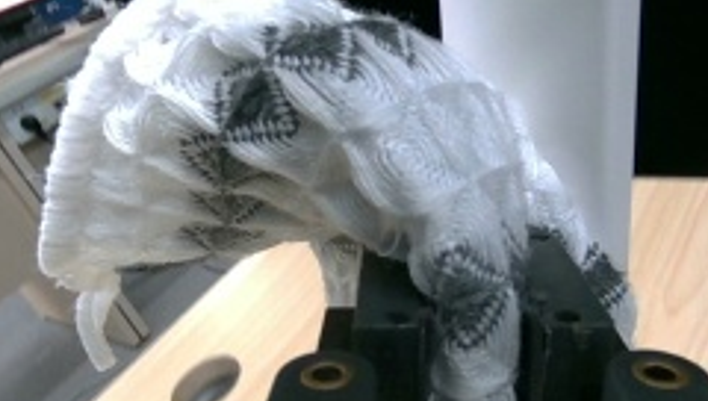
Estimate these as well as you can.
1. How far away does the spot at pixel (408, 266) sit from the point where this was shot?
The depth is 9 centimetres.
2. Find the distance between the spot at pixel (296, 131) and the camera.
8 centimetres.
3. Tell me how far into the scene the white knitted cloth near (287, 140) sits, measured from the camera.
Approximately 8 centimetres.
4. Tell me the distance between the spot at pixel (193, 390) and the white knitted cloth near (287, 140).
About 38 centimetres apart.
5. Which one is more distant from the lens: the spot at pixel (290, 272) or the spot at pixel (193, 390)?
Looks like the spot at pixel (290, 272).
